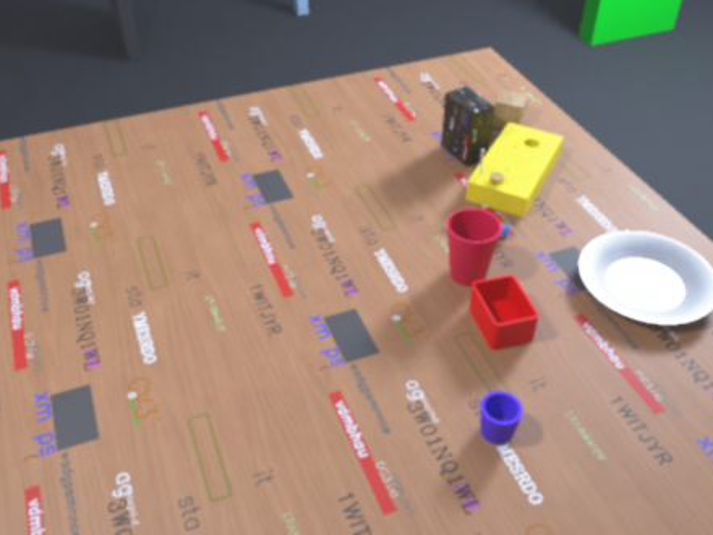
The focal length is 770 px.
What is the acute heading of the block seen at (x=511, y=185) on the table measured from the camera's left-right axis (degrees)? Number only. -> 62
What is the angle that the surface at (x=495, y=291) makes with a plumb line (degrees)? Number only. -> 0
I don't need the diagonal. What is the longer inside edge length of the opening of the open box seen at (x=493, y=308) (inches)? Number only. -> 3
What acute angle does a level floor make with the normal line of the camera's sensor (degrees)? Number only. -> 43
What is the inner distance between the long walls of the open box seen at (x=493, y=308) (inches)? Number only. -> 2
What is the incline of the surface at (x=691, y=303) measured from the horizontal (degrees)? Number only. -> 24
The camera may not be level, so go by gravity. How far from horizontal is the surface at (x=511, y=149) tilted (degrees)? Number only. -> 0
